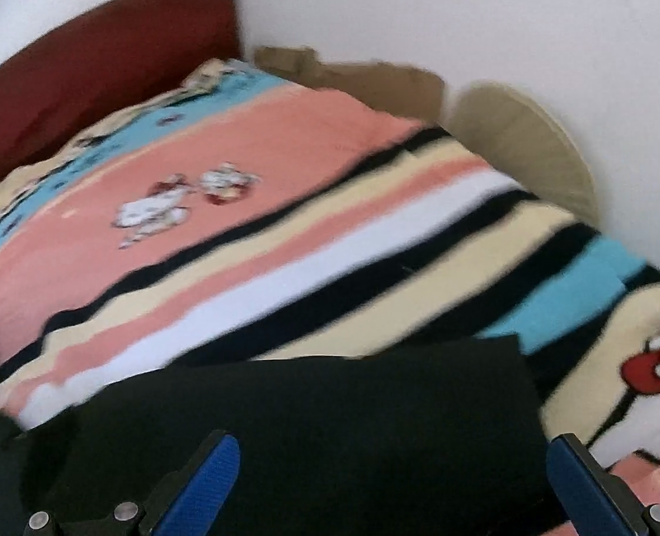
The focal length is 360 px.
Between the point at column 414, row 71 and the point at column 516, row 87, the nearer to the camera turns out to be the point at column 516, row 87.
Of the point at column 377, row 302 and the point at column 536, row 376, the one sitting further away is the point at column 377, row 302.
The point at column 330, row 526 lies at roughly 13.8 centimetres from the camera.
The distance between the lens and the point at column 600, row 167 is 33.1 centimetres.
